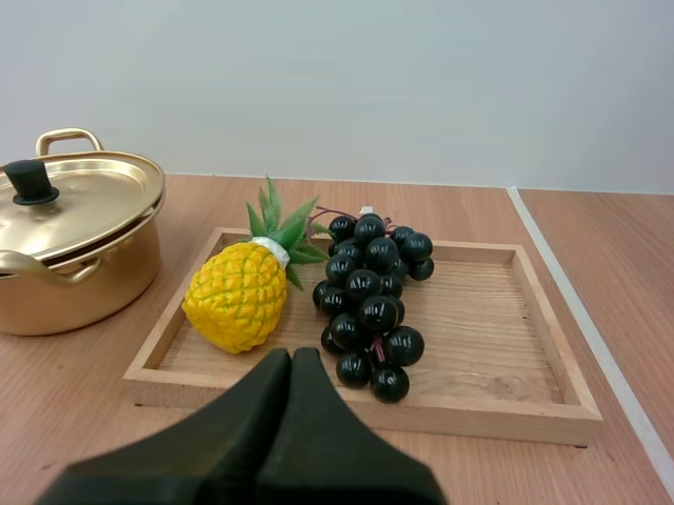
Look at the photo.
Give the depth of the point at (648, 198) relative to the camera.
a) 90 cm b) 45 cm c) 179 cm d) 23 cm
b
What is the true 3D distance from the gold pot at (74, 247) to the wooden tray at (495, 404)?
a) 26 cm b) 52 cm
a
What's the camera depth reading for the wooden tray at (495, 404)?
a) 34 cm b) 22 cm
b
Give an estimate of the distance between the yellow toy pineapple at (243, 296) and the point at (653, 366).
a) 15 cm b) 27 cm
b
